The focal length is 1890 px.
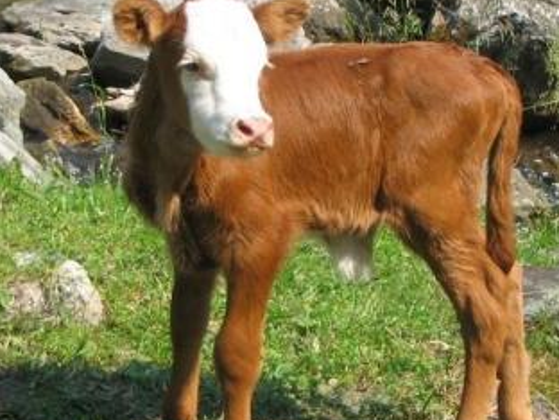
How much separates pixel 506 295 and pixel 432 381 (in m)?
0.85

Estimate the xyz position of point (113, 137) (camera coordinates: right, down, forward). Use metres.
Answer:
(-1.12, -0.49, 12.81)

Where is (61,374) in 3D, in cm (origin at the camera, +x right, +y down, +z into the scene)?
(-82, 62, 712)

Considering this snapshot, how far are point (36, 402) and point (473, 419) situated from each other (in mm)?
1581

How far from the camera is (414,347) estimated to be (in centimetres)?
775

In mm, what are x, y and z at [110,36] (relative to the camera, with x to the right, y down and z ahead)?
(-1213, -1239, 13539)

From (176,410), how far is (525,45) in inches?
304

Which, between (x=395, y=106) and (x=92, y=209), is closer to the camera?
(x=395, y=106)

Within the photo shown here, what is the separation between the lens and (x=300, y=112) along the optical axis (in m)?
6.54

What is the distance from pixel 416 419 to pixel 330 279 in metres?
1.43

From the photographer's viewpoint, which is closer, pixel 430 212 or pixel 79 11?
pixel 430 212

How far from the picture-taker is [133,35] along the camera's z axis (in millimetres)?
6333

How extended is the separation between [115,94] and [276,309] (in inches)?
225

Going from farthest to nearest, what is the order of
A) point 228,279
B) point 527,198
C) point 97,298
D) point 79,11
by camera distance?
point 79,11
point 527,198
point 97,298
point 228,279

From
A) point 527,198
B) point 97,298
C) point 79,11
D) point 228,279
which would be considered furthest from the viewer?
point 79,11

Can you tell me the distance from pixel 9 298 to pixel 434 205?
1964 mm

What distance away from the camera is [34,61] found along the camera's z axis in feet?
44.5

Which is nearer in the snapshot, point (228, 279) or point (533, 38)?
point (228, 279)

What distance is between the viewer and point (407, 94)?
6577 millimetres

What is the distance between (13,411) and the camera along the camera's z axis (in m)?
6.80

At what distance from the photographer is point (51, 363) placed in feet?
23.6

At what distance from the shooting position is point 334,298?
819cm

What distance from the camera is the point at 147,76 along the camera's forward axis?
642 cm
